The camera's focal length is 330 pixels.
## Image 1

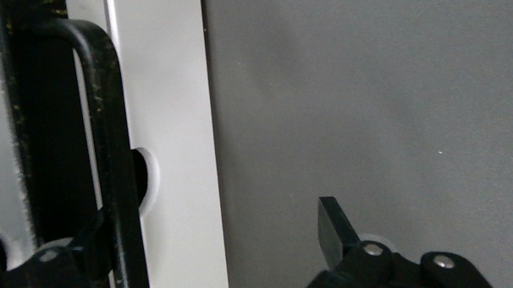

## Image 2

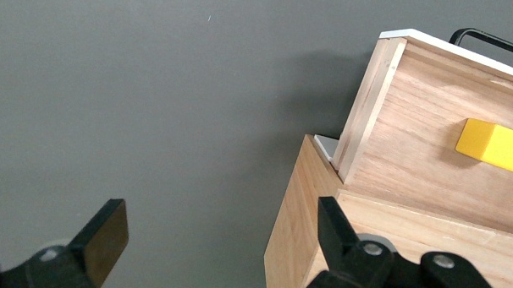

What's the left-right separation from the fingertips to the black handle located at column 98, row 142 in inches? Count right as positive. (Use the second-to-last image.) -1.8
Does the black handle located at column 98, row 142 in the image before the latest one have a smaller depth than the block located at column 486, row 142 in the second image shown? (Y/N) Y
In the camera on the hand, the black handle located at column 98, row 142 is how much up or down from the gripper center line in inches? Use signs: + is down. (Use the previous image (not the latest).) -1.9
